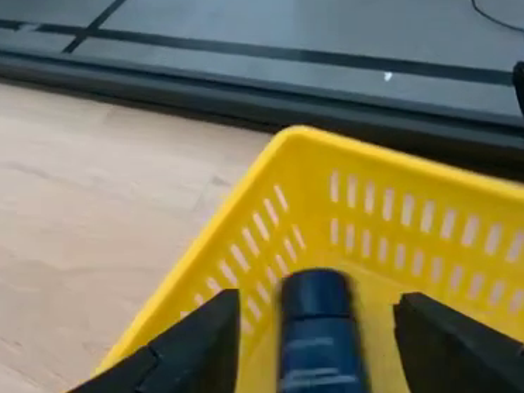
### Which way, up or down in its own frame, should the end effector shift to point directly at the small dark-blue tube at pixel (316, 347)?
down

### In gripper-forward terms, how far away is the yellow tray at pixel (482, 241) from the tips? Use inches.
1.7

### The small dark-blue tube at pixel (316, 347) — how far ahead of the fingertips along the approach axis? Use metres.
0.025

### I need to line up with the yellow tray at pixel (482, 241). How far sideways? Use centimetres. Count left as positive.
-5.7

